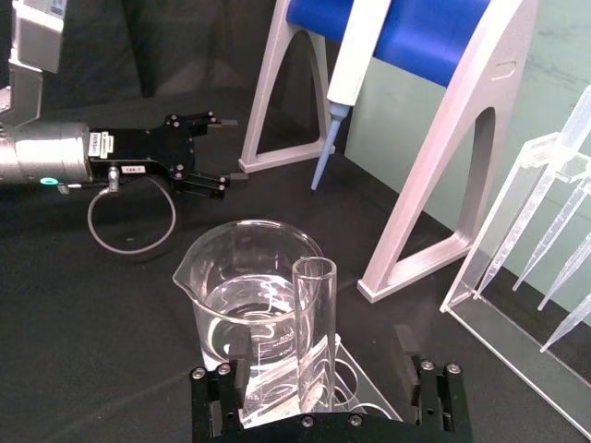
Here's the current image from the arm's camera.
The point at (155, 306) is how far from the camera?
35cm.
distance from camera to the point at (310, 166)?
58cm.
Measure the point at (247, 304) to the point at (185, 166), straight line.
15cm.
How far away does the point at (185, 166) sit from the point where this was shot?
36cm.
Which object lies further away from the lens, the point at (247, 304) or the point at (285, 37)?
The point at (285, 37).
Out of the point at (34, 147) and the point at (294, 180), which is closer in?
The point at (34, 147).
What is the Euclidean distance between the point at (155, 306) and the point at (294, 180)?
28cm.
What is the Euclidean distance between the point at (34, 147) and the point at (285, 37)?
31cm.
